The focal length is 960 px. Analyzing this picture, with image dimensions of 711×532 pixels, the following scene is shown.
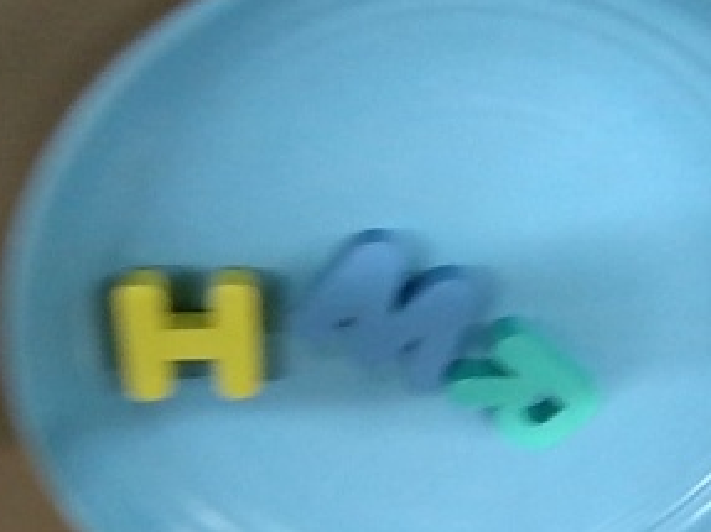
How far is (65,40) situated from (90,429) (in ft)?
0.285

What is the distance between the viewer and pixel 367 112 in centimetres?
20.5

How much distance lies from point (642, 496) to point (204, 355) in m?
0.120

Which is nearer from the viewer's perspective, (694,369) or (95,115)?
(95,115)

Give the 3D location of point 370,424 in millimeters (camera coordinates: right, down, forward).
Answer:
(4, 40, 242)

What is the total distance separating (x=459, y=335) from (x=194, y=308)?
61mm

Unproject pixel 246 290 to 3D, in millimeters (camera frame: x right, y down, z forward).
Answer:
(-24, 6, 219)

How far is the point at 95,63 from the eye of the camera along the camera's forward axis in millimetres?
206

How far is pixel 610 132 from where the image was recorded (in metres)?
0.206

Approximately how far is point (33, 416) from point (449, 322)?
0.094 meters

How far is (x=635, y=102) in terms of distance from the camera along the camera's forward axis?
0.201m

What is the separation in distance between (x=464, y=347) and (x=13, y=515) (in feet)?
0.421

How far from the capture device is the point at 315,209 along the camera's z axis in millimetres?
215

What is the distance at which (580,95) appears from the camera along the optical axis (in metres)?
0.201

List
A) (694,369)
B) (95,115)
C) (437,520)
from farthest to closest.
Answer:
(437,520) > (694,369) > (95,115)

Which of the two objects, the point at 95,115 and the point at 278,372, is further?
the point at 278,372

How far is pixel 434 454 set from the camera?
24.6 cm

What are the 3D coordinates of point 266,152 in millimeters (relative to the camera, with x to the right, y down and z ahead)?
(-18, -24, 209)

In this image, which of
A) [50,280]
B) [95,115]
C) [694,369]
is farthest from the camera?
[694,369]

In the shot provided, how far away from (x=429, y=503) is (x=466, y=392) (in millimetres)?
39

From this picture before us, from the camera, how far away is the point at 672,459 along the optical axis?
242mm

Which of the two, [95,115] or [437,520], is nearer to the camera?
[95,115]

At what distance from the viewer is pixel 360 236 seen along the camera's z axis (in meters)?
0.218
